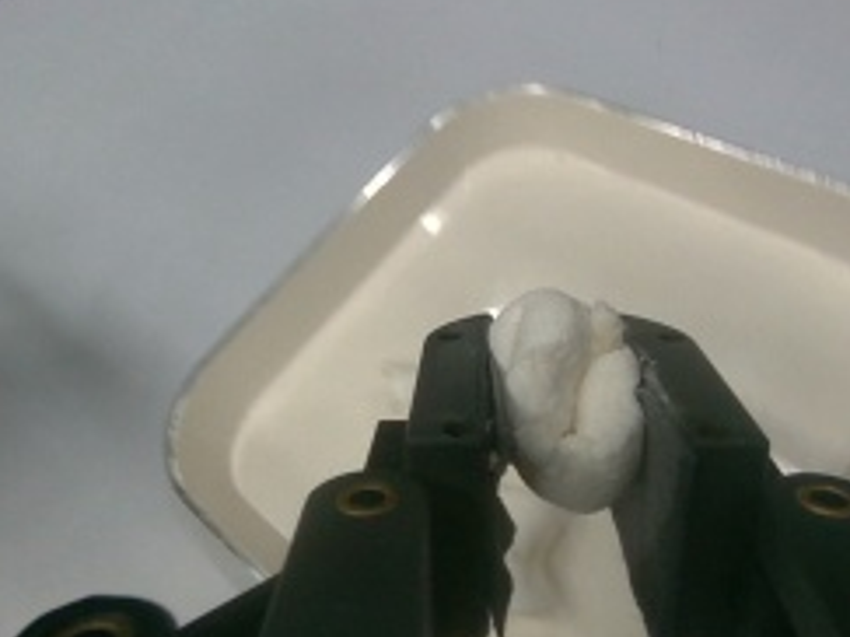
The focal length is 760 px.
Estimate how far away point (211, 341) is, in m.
0.230
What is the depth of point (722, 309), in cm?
18.8
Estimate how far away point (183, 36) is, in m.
0.328
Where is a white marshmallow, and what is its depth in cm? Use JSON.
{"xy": [568, 400], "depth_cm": 9.4}
